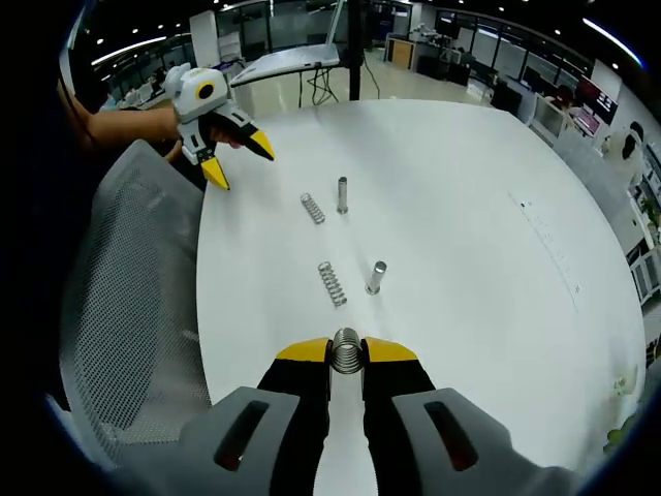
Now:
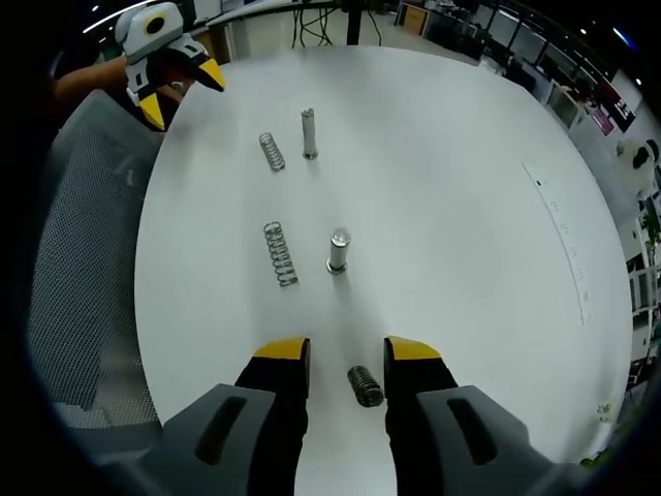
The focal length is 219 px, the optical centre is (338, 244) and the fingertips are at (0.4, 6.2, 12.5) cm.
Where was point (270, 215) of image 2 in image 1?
[319, 257]
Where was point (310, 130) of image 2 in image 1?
[343, 192]
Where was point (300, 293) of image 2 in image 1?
[349, 310]
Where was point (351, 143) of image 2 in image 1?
[371, 197]
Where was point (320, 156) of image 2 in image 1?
[349, 210]
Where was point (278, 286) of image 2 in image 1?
[333, 306]
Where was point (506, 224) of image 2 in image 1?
[495, 244]
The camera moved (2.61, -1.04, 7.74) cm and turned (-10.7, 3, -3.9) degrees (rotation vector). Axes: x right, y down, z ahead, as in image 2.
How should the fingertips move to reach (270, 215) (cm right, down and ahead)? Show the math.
Match in image 1: (319, 257)
Lens distortion: too large to triangulate
Depth ≈ 19.3 cm
Right of the camera ≈ -6.3 cm
Down from the camera ≈ -2.7 cm
From the fingertips = (right, down, depth) - fingertips = (-6.3, -2.7, 19.3) - (0.4, 6.2, 12.5) = (-6.7, -8.9, 6.8) cm
Is that point where the fingertips would close? no
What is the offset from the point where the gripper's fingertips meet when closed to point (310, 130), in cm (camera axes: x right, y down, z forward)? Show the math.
Match in image 1: (343, 192)
Lens distortion: too large to triangulate
Depth ≈ 18.3 cm
Right of the camera ≈ -2.6 cm
Down from the camera ≈ -10.6 cm
From the fingertips = (right, down, depth) - fingertips = (-2.6, -10.6, 18.3) - (0.4, 6.2, 12.5) = (-3.0, -16.8, 5.8) cm
Is that point where the fingertips would close? no
